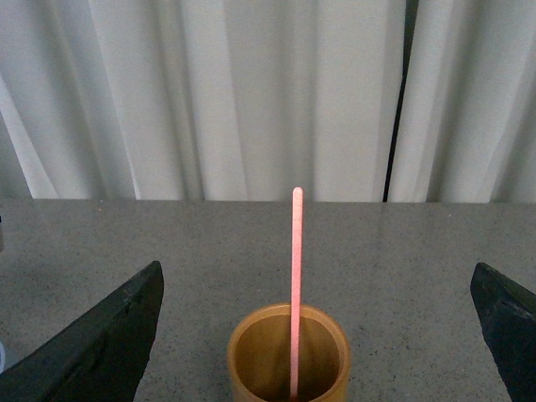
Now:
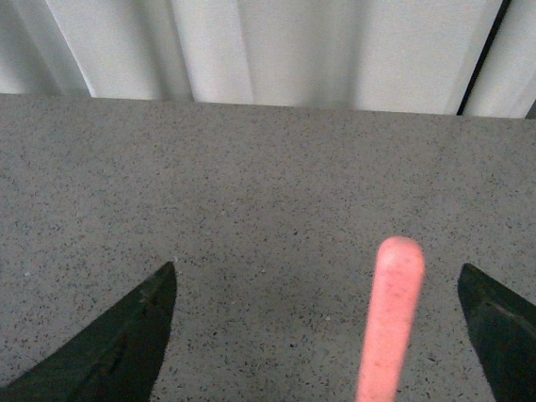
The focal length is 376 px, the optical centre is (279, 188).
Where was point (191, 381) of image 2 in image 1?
[219, 347]
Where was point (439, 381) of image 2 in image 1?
[364, 339]
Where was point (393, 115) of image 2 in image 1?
[339, 203]
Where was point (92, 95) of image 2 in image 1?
[137, 198]
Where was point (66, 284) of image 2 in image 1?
hidden
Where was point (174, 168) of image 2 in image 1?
[198, 238]
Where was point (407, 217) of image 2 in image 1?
[347, 259]
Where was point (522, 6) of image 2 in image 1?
[401, 137]
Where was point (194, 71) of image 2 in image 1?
[208, 180]
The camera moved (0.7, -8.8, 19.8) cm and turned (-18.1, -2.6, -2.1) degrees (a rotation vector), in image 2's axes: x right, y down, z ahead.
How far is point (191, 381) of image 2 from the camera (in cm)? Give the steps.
In image 1: (219, 347)
Lens distortion: small
Without the rotation = (219, 347) rotated by (18.1, 2.6, 2.1) degrees = (237, 217)
Disparity in y = 217 - 381 = -164 px
Pixels from centre = 217 - 188 = 29 px
Depth = (focal length * move down - pixels from centre * move ahead) / disparity = (376 * (-8.8) - 29 * 19.8) / (-164) = (-3308.8 - 574.2) / (-164) = -3883 / (-164) = 23.7 cm
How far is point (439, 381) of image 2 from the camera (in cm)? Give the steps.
In image 1: (364, 339)
Lens distortion: small
Without the rotation = (364, 339) rotated by (18.1, 2.6, 2.1) degrees = (372, 217)
Disparity in y = 217 - 381 = -164 px
Pixels from centre = 217 - 188 = 29 px
Depth = (focal length * move down - pixels from centre * move ahead) / disparity = (376 * (-8.8) - 29 * 19.8) / (-164) = (-3308.8 - 574.2) / (-164) = -3883 / (-164) = 23.7 cm
